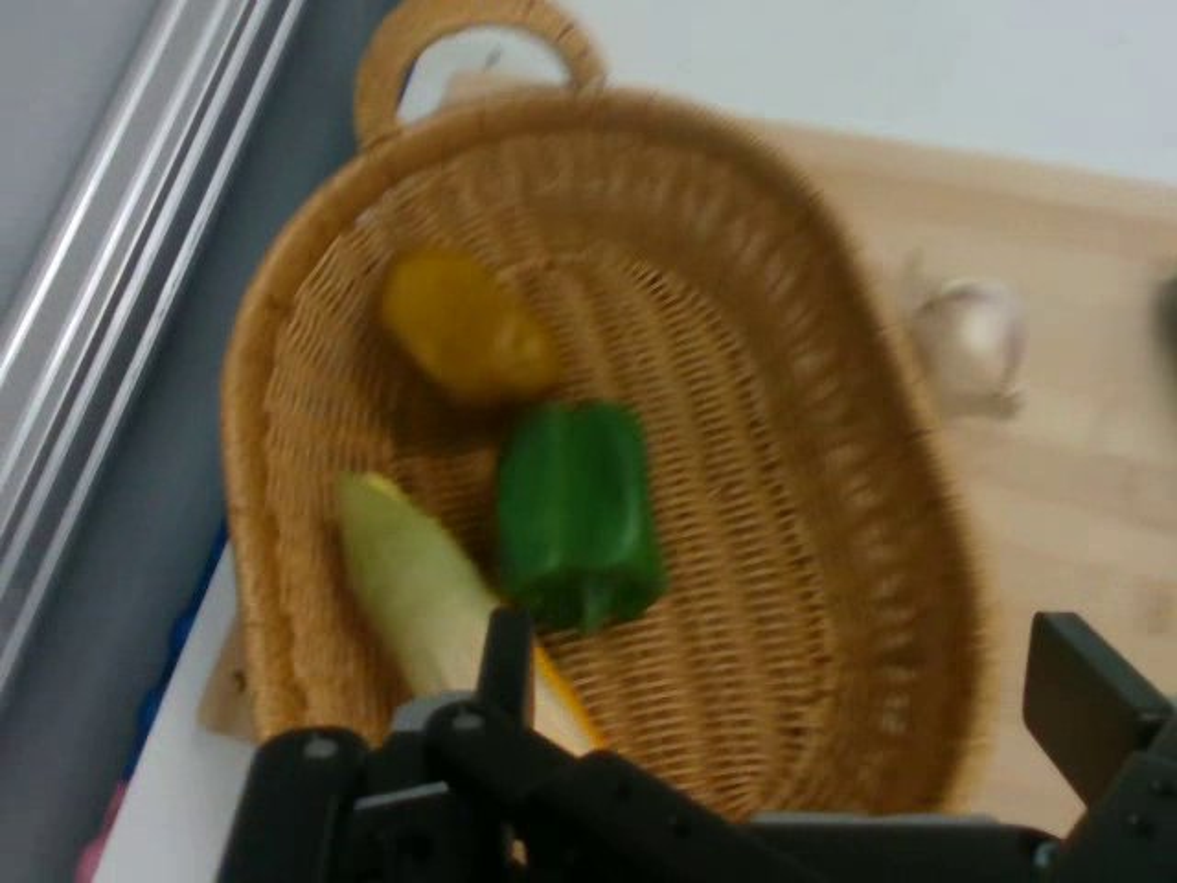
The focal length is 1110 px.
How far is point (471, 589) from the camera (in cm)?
42.4
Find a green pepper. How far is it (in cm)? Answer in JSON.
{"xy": [580, 516], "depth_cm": 41.6}
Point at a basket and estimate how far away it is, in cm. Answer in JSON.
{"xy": [828, 554], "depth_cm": 45.5}
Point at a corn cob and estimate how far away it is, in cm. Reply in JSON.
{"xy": [412, 573], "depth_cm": 42.2}
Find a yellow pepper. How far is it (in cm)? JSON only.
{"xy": [466, 333], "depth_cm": 46.4}
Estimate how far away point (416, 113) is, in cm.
57.7
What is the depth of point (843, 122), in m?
0.544
